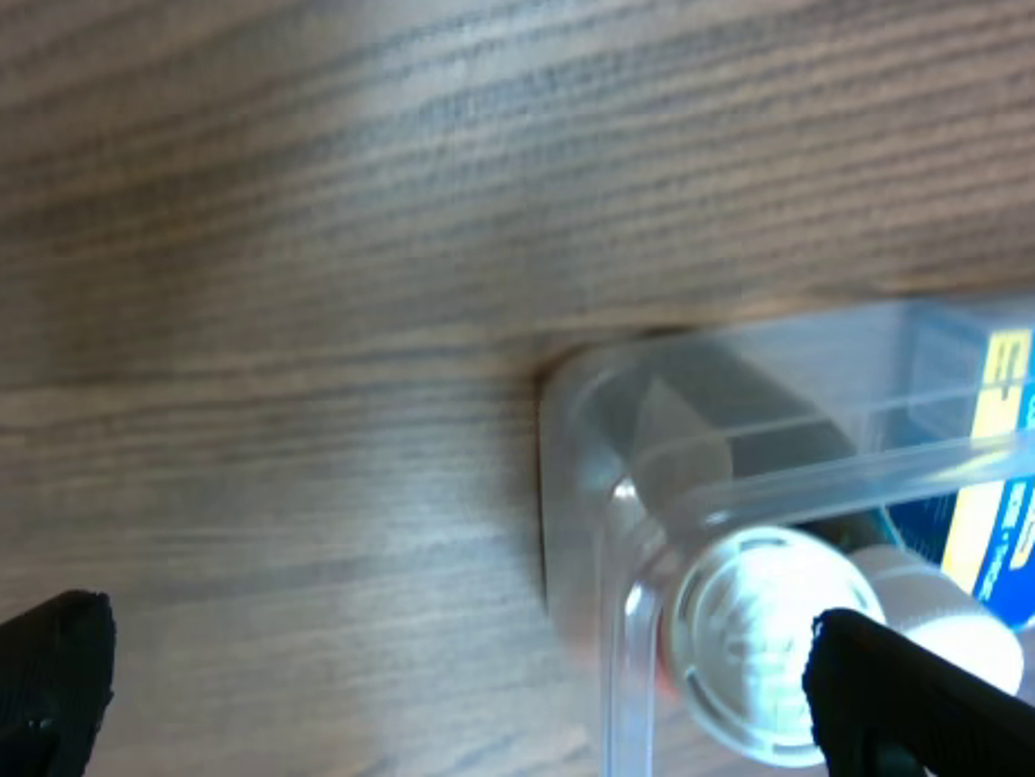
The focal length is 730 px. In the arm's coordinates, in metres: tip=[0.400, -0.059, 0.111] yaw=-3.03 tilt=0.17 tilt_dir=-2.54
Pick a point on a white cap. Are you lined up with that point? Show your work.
White cap: pixel (774, 623)
Going straight down, the gripper lands at: (391, 341)
Gap right in the image ≈ 0.051 m
Gap up in the image ≈ -0.010 m
Image right, in the arm's axes = (cos(yaw), sin(yaw)) = (cos(-3.03), sin(-3.03)) = (-0.994, -0.111)
Image up, in the arm's axes = (-sin(yaw), cos(yaw)) = (0.111, -0.994)
Move = gap right * image right + gap up * image up = 0.051 * (-0.994, -0.111) + (-0.010) * (0.111, -0.994) = (-0.052, 0.004) m
Goal = tip + move = (0.400, -0.059) + (-0.052, 0.004) = (0.348, -0.055) m
Length of the move = sqrt((-0.052)^2 + 0.004^2) = 0.052 m
Lined up (within 0.02 m)? 0.052 >= 0.02, so no
